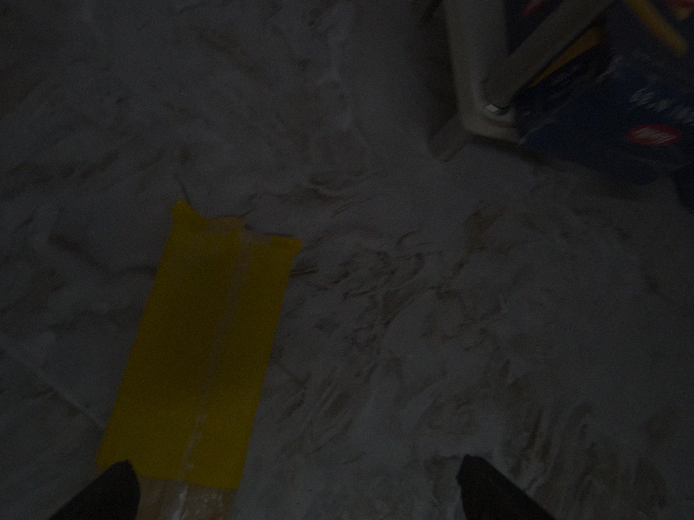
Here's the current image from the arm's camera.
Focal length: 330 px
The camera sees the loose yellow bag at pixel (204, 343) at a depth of 0.201 m.
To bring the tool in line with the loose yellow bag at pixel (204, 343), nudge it left.
